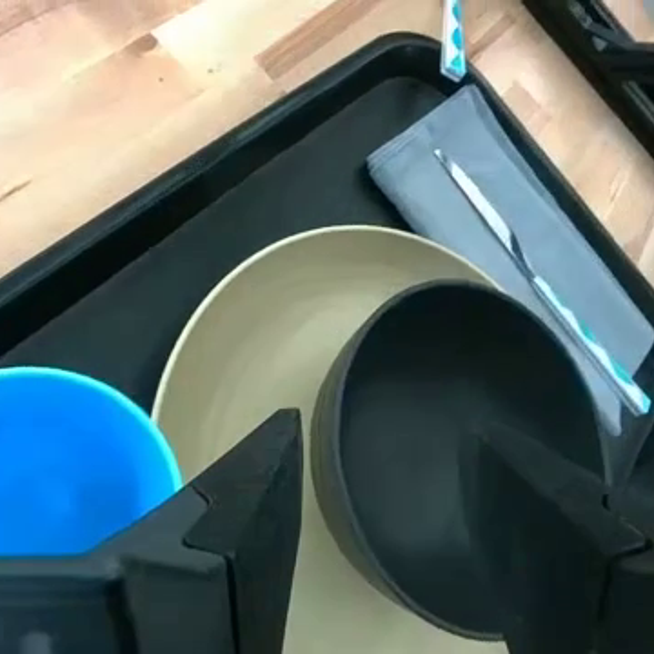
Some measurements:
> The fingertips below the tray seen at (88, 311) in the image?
yes
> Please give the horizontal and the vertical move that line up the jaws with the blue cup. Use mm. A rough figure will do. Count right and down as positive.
-124, 66
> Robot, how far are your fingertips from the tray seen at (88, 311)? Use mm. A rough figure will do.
217
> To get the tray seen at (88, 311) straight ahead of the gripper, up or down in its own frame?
down
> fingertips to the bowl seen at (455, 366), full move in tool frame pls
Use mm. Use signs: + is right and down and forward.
61, 76, 213
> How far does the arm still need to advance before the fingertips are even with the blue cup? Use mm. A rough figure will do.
93
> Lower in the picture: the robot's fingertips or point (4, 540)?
point (4, 540)
